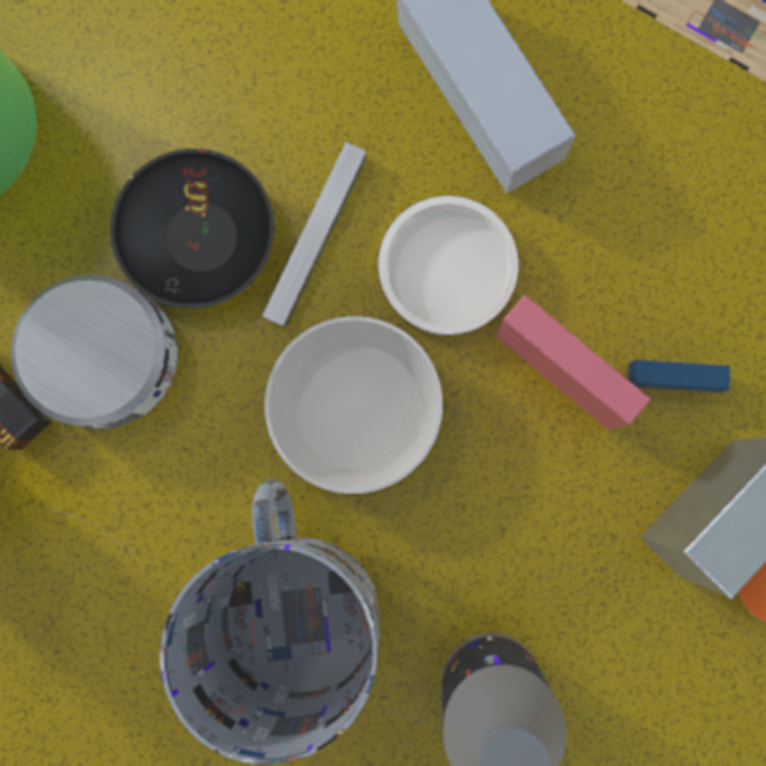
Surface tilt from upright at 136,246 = 48°
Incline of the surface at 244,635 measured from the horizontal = 0°
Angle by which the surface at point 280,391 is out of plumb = 20°
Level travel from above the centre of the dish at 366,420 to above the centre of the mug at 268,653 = 12.4 cm
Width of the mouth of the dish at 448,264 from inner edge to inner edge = 7.2 cm
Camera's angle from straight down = 6°
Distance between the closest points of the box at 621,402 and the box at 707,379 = 0.9 cm
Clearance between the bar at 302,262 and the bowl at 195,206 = 1.3 cm
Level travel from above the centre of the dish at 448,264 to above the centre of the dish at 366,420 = 9.8 cm
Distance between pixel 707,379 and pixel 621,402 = 7.5 cm
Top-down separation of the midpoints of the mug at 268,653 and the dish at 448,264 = 22.0 cm
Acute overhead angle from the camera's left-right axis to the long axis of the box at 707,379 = 4°
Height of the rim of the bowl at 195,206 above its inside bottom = 2.2 cm
